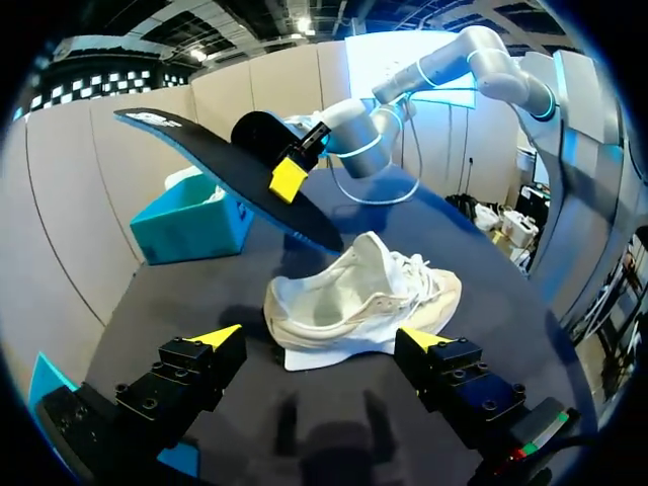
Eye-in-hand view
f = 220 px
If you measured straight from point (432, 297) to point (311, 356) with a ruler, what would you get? 17.2 cm
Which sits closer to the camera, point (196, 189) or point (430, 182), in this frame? point (196, 189)
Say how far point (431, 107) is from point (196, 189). 222.5 cm
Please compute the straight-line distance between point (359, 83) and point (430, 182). 133.5 cm
